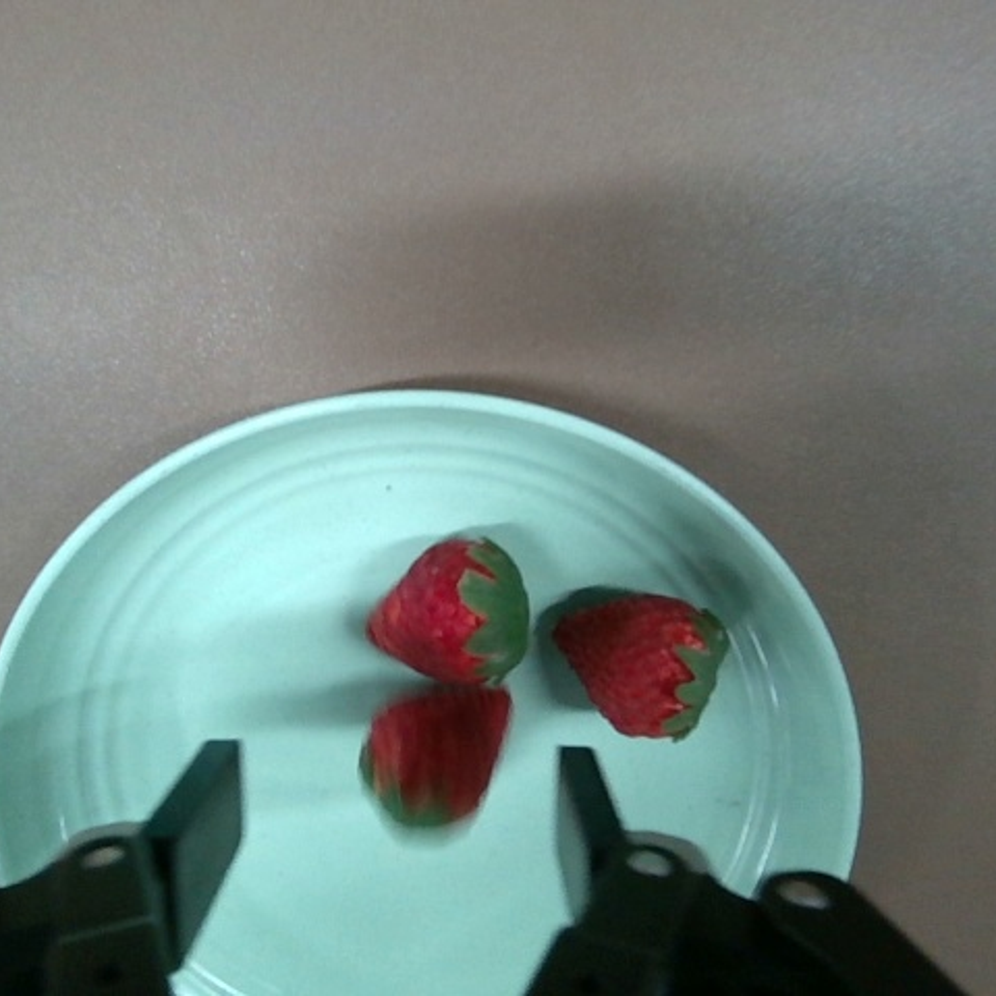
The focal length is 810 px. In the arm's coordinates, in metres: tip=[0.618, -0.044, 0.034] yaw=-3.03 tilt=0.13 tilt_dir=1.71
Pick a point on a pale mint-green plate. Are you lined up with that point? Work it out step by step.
Pale mint-green plate: pixel (200, 611)
Where the gripper would land: (399, 795)
Error right in the image ≈ -0.048 m
Error up in the image ≈ 0.032 m
Image right, in the arm's axes = (cos(yaw), sin(yaw)) = (cos(-3.03), sin(-3.03)) = (-0.994, -0.111)
Image up, in the arm's axes = (-sin(yaw), cos(yaw)) = (0.111, -0.994)
Move = error right × image right + error up × image up = -0.048 × (-0.994, -0.111) + 0.032 × (0.111, -0.994) = (0.051, -0.026) m
New position = tip + move = (0.618, -0.044) + (0.051, -0.026) = (0.669, -0.070) m
Distance to move = √(0.051² + (-0.026)²) = 0.057 m
Lined up (within 0.02 m)? 0.057 ≥ 0.02, so no
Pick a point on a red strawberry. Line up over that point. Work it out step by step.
Red strawberry: pixel (453, 617)
Where the gripper would land: (399, 795)
Error right in the image ≈ 0.012 m
Error up in the image ≈ 0.039 m
Image right, in the arm's axes = (cos(yaw), sin(yaw)) = (cos(-3.03), sin(-3.03)) = (-0.994, -0.111)
Image up, in the arm's axes = (-sin(yaw), cos(yaw)) = (0.111, -0.994)
Move = error right × image right + error up × image up = 0.012 × (-0.994, -0.111) + 0.039 × (0.111, -0.994) = (-0.008, -0.040) m
New position = tip + move = (0.618, -0.044) + (-0.008, -0.040) = (0.610, -0.084) m
Distance to move = √((-0.008)² + (-0.040)²) = 0.041 m
Already lined up (within 0.02 m)? 0.041 ≥ 0.02, so no
